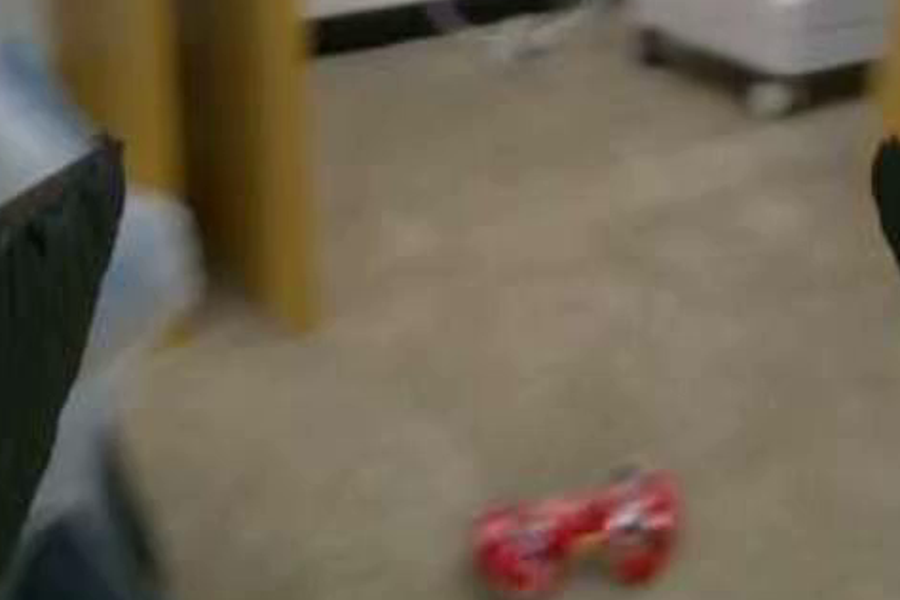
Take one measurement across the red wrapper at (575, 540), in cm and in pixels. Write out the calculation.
Physical span ≈ 13.3 cm
Edge pixels: (471, 561), (679, 520)
Span in the image = √((679 - 471)² + (561 - 520)²) = 212 px
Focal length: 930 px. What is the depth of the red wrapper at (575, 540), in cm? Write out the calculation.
Distance = focal length × physical span / span in the image = 930 × 13.3 / 212 = 58.3 cm
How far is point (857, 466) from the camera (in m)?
0.688
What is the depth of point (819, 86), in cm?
140.8
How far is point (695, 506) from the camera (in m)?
0.645
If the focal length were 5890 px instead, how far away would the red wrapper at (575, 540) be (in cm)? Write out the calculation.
Distance = focal length × physical span / span in the image = 5890 × 13.3 / 212 = 369.5 cm
